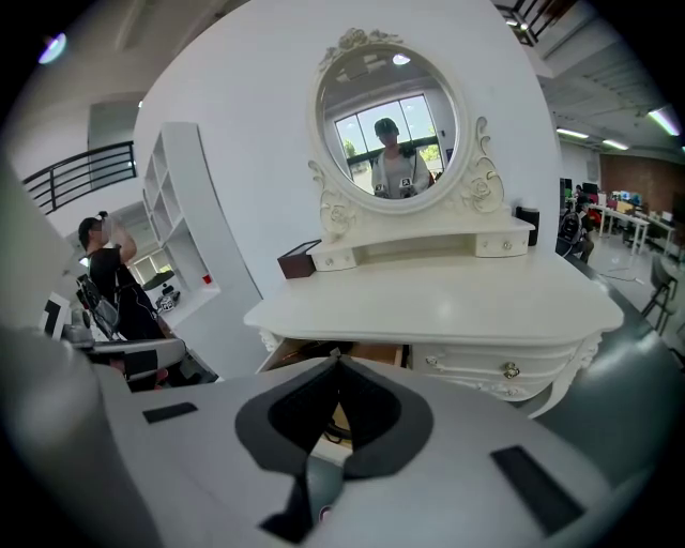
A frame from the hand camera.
- camera proximity the spot at pixel x=317, y=176 vs the open drawer at x=280, y=354: open drawer at x=280, y=354
- straight-line distance the open drawer at x=280, y=354 to the spot at pixel x=317, y=176 (metres): 0.608
- the spot at pixel x=339, y=142 ↔ the spot at pixel x=466, y=270 distance (metres): 0.583
- nearer the camera, the spot at pixel x=466, y=270 or the spot at pixel x=246, y=370: spot at pixel x=466, y=270
